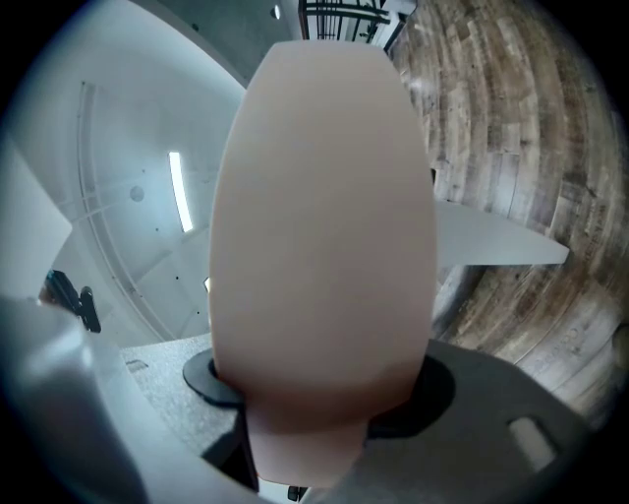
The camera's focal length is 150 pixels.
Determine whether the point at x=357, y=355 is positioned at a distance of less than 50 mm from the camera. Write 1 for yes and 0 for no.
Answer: 0
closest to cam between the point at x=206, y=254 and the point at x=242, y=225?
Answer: the point at x=242, y=225
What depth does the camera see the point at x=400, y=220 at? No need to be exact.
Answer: ~105 mm
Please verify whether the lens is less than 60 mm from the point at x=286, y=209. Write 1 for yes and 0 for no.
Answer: 0
